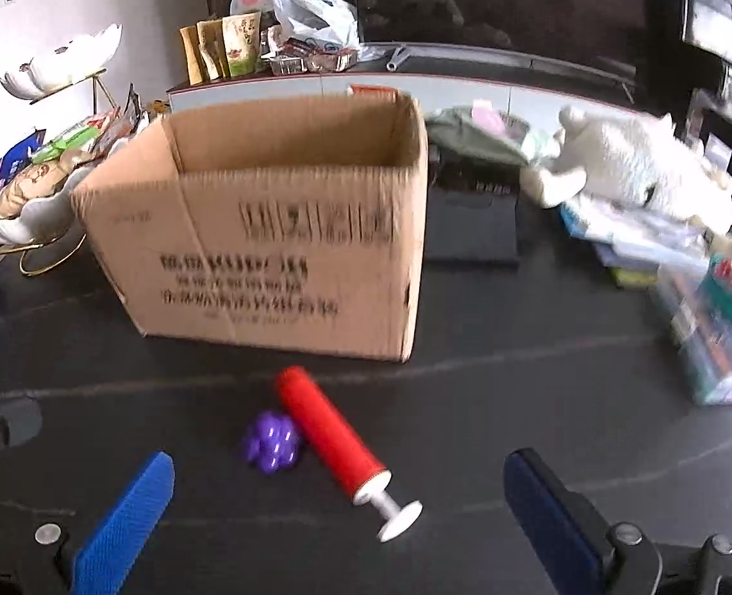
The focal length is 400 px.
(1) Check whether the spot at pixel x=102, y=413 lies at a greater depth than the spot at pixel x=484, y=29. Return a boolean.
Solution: False
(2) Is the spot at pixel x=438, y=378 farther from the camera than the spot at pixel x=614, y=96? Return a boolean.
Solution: False
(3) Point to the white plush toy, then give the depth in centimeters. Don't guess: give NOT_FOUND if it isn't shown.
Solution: x=632, y=163, 35.2 cm
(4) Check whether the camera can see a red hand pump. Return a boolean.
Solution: True
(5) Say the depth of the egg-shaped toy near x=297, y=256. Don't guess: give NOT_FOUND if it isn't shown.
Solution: NOT_FOUND
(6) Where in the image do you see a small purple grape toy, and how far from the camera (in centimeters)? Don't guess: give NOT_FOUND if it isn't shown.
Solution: x=272, y=442, 21.5 cm
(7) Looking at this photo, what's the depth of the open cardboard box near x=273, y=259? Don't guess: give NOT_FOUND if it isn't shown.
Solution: Roughly 22.7 cm.
